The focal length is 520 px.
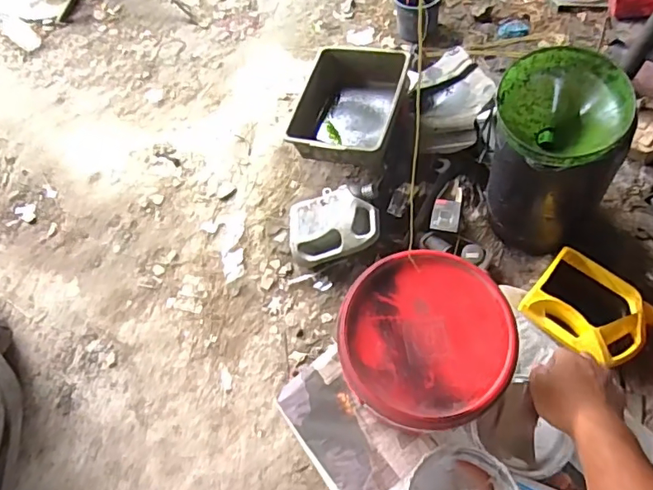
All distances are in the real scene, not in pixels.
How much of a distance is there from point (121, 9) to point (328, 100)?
3.941ft

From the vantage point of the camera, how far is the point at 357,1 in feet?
6.91

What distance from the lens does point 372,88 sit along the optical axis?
1.66m

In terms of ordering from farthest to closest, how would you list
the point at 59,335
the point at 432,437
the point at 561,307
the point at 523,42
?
the point at 523,42
the point at 59,335
the point at 561,307
the point at 432,437

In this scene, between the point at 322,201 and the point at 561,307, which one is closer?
the point at 561,307

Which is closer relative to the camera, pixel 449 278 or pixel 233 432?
pixel 449 278

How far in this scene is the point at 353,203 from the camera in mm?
1476

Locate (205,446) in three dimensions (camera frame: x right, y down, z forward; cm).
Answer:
(-33.2, 55.5, 144.3)

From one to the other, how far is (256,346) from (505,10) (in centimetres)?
155.3

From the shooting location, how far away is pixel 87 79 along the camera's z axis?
2.10 meters

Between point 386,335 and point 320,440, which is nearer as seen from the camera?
point 386,335

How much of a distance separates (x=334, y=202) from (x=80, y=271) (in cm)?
88.0

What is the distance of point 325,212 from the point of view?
1.51m

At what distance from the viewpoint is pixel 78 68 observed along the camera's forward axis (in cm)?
214.2

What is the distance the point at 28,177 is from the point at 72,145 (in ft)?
0.62

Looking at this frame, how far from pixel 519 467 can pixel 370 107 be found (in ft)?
4.06

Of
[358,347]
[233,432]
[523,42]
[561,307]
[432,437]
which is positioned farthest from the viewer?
[523,42]

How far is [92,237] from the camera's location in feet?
5.86

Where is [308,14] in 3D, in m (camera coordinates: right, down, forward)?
(-0.071, -0.937, 2.107)

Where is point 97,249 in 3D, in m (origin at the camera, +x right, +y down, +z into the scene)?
(-0.760, 0.016, 1.765)

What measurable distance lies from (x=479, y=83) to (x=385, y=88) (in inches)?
11.98

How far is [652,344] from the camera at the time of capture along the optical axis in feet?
4.43

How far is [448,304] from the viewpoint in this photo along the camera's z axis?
1.770ft
